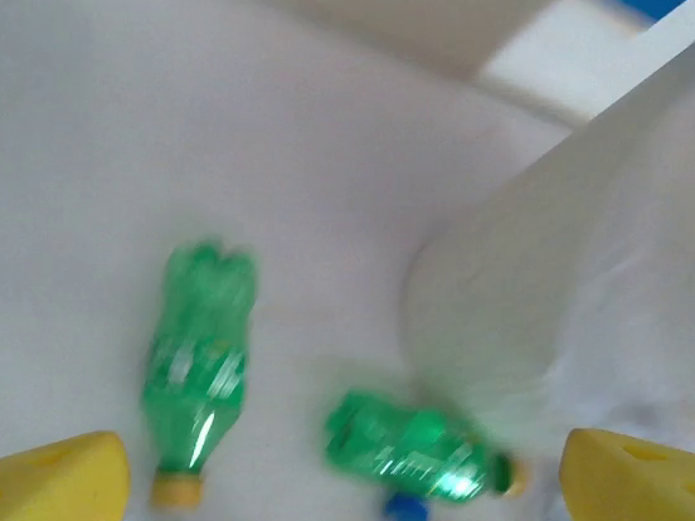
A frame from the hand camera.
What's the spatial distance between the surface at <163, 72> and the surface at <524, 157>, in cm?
39 centimeters
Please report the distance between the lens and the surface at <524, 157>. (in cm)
57 centimeters
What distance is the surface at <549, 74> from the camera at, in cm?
59 centimeters
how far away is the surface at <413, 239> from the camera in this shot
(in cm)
46 centimeters
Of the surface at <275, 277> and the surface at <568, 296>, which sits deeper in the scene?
the surface at <275, 277>
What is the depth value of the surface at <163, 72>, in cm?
40 centimeters
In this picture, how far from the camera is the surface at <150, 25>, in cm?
41 centimeters
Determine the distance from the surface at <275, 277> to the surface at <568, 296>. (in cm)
22 centimeters
